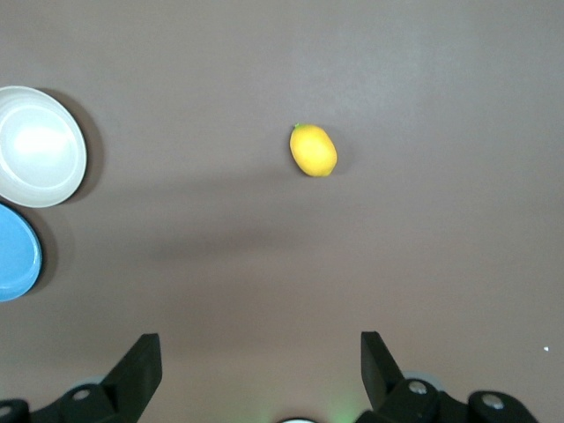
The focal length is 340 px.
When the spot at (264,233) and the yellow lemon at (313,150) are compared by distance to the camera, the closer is the yellow lemon at (313,150).
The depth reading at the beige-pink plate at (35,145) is 0.573 m.
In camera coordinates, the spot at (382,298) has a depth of 0.611 m.
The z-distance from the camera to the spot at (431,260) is 0.590 m.
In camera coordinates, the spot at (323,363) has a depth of 0.648 m.
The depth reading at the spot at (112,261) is 0.626 m.
